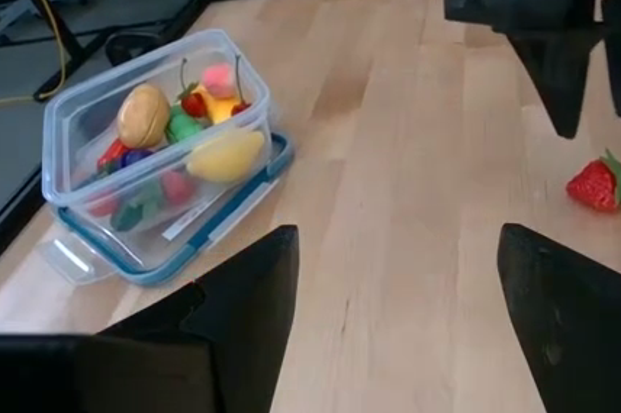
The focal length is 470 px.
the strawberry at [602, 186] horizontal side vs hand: right
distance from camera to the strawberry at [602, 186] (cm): 28.8
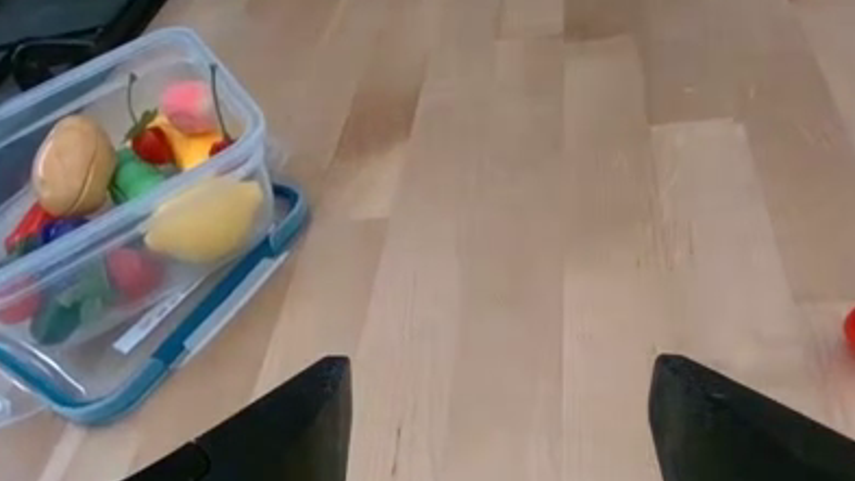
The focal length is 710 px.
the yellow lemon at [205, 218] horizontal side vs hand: left
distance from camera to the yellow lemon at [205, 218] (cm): 33.9
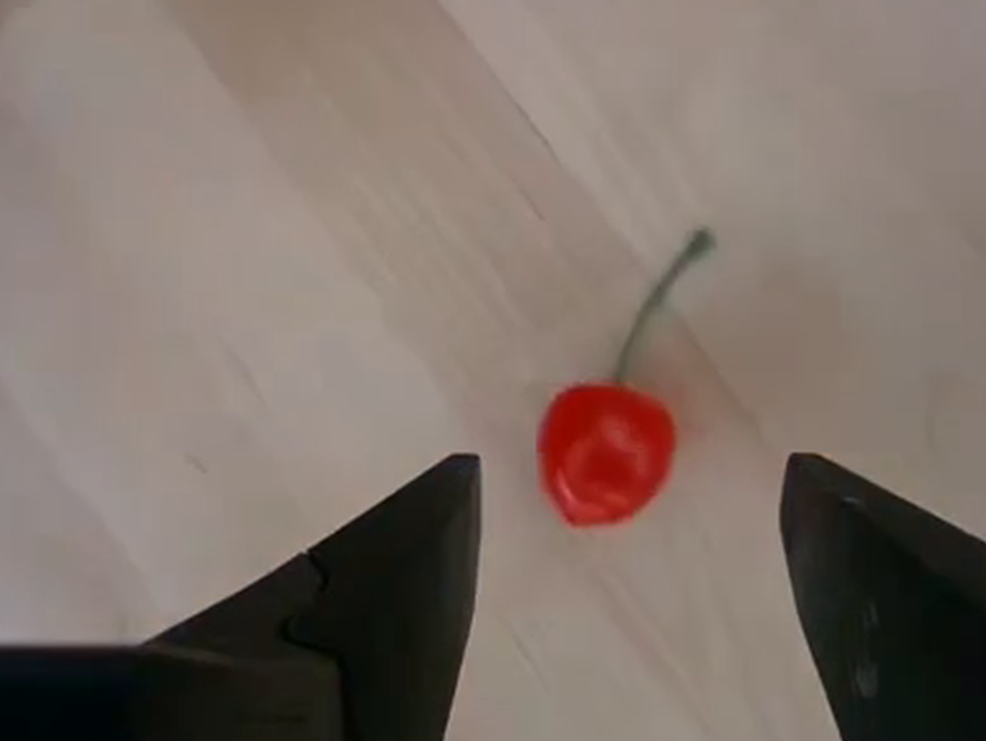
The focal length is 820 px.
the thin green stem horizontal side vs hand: right
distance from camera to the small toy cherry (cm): 13.1
